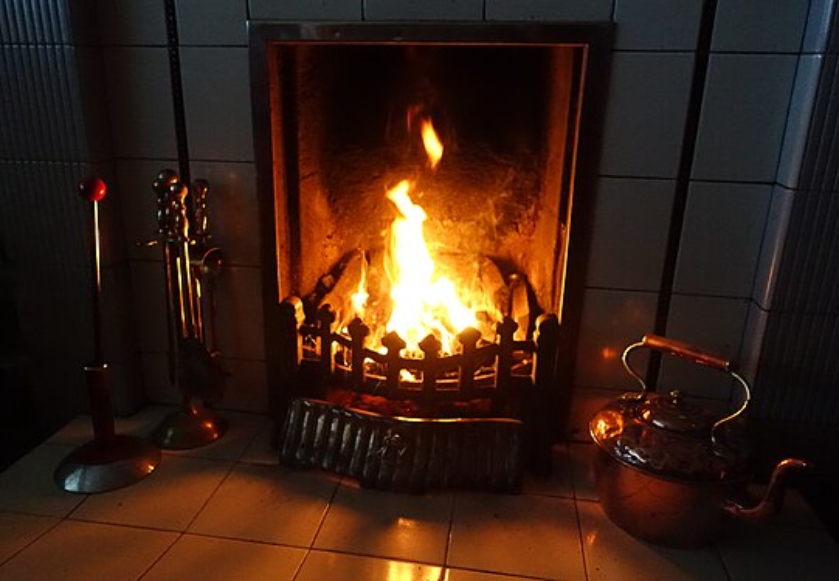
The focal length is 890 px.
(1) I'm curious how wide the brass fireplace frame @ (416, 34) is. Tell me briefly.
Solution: 16.7 inches
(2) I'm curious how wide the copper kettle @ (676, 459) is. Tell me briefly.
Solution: 9.0 inches
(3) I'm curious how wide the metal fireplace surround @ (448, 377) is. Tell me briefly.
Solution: 15.8 inches
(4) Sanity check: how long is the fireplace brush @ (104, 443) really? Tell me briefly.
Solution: Best guess, 15.7 inches.
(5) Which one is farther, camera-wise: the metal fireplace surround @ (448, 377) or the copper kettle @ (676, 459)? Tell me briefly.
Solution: I'd go with the metal fireplace surround.
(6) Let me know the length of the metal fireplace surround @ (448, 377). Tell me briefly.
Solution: Somewhere around 23.5 inches.
